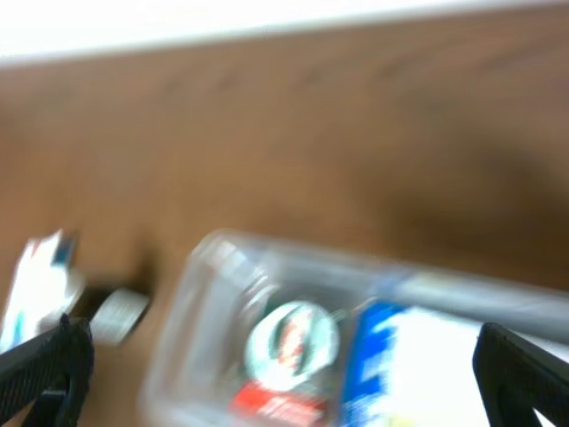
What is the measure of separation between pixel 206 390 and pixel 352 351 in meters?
0.142

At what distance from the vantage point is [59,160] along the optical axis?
1.738ft

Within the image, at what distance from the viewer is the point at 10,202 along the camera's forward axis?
52.2 cm

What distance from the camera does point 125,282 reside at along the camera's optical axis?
418 millimetres

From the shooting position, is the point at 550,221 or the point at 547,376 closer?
the point at 547,376

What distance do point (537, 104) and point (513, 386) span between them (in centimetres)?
38.9

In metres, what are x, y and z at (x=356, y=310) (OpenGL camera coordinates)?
(0.064, -0.086, -0.343)

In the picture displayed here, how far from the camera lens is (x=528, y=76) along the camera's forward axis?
0.395 m

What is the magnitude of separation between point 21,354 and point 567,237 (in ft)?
1.254

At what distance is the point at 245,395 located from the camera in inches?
13.07

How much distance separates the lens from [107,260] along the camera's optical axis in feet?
1.435

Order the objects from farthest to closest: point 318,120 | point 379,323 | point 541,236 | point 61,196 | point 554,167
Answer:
point 61,196 > point 318,120 > point 554,167 > point 541,236 > point 379,323

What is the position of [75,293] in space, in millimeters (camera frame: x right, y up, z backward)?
(-234, -89, -427)

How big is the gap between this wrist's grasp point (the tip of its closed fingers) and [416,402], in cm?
22.8

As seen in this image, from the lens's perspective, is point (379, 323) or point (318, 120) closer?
point (379, 323)

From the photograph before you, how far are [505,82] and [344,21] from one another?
0.212 m

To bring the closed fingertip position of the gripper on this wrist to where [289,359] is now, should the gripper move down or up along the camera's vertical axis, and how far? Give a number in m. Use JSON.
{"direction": "down", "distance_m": 0.078}

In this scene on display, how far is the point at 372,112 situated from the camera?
42.6 centimetres

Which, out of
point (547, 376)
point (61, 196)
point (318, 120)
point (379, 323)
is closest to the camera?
point (547, 376)

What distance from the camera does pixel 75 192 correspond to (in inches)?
19.56

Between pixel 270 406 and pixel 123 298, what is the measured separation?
19.5 centimetres

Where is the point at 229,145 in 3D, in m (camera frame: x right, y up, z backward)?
(-0.066, 0.082, -0.461)

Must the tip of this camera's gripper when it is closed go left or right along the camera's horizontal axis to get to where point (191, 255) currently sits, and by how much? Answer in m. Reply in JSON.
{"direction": "left", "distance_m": 0.099}

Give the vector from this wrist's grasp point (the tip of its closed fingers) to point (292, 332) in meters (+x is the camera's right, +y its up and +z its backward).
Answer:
(0.007, -0.060, -0.209)

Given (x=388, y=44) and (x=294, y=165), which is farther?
(x=388, y=44)

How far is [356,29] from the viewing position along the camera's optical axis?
0.484m

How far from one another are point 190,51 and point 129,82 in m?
0.100
